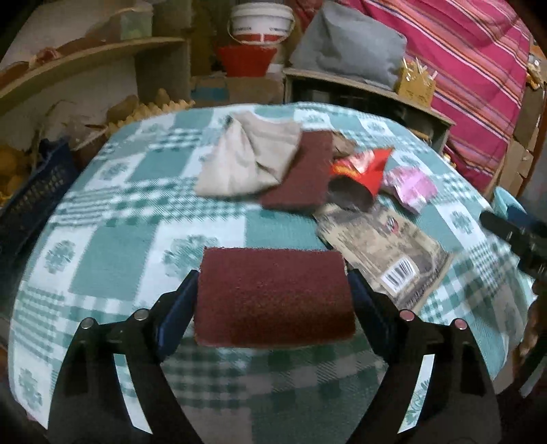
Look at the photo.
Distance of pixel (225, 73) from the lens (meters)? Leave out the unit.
0.697

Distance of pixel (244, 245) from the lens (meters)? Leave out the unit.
0.166

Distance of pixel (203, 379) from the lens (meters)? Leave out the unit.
0.090

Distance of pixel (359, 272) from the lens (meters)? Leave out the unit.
0.099

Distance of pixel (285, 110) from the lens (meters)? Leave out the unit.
0.401

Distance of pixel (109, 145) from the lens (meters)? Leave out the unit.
0.297

